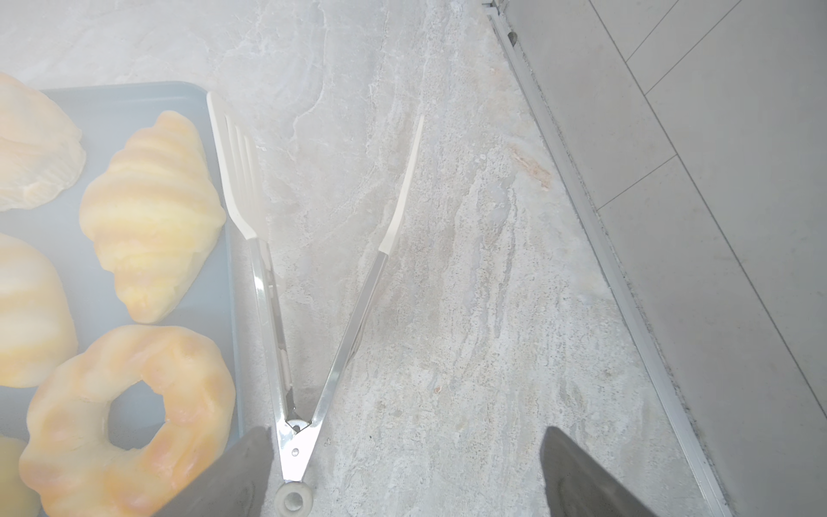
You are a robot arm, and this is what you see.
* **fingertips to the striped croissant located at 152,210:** left by 150 mm, then up by 43 mm, then forward by 118 mm
